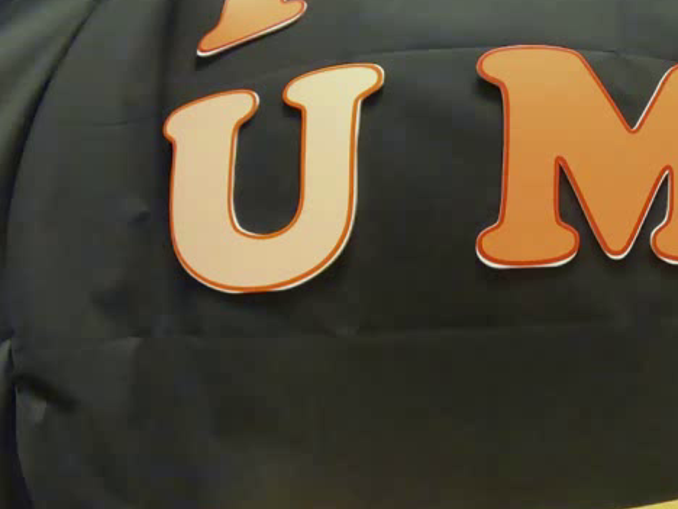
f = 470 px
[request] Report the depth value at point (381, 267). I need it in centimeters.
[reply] Roughly 55.0 centimeters
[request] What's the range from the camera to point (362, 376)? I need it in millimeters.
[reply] Roughly 557 millimeters
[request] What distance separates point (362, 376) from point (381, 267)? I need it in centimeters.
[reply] Roughly 15.1 centimeters
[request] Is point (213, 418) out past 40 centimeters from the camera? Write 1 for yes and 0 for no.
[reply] 1
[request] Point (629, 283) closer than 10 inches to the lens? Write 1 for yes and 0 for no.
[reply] 0
